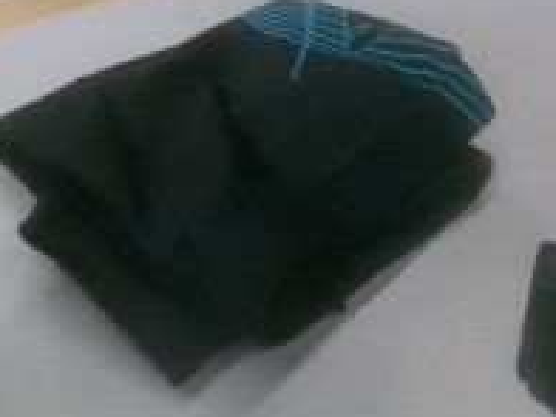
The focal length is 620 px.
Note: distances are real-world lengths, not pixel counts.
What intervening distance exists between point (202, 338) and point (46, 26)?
26.6 centimetres

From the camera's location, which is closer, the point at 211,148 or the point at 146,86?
the point at 211,148

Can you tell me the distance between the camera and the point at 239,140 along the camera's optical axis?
252 millimetres

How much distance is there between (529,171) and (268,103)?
123 mm

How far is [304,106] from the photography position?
271 mm

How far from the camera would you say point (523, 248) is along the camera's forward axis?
260 millimetres

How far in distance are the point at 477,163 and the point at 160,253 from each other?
143mm

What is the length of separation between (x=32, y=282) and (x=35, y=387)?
1.84 inches

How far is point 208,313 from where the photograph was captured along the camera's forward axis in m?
0.190

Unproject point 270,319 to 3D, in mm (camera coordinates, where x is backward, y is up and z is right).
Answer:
(-184, -33, -3)

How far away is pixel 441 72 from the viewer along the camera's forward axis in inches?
10.79

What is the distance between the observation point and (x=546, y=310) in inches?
3.63

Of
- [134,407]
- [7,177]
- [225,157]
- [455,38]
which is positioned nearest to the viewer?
[134,407]

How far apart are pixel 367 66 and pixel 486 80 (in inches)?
4.23

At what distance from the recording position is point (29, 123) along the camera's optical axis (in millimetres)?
250

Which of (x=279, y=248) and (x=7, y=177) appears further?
(x=7, y=177)

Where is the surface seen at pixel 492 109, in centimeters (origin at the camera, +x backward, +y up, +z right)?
(-27.6, 4.1, 8.8)

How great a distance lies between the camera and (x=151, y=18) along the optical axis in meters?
0.390

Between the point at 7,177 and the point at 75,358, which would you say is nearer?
the point at 75,358

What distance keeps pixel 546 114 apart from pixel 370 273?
0.551 feet

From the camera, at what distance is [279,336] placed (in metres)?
0.192

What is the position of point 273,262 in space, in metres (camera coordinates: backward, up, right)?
(-0.190, -0.017, -0.002)

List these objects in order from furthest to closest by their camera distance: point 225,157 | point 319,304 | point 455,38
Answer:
point 455,38 > point 225,157 > point 319,304
